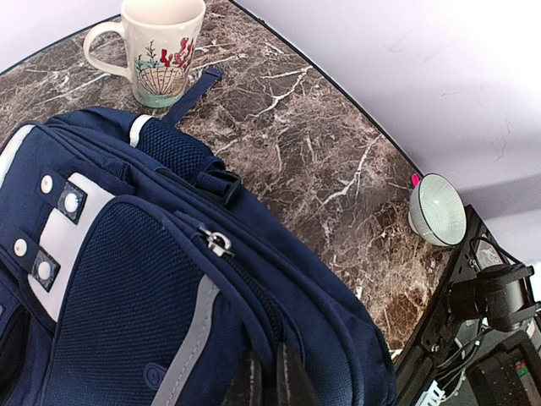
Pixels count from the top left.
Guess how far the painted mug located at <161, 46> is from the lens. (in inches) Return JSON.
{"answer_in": 10.1}

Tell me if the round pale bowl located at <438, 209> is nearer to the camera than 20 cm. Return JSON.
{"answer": false}

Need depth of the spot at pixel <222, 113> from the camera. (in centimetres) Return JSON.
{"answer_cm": 38.2}

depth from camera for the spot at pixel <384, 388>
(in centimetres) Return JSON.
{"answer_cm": 11.4}

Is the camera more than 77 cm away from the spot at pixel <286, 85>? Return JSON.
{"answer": false}

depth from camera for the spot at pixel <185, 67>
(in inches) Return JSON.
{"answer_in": 12.3}

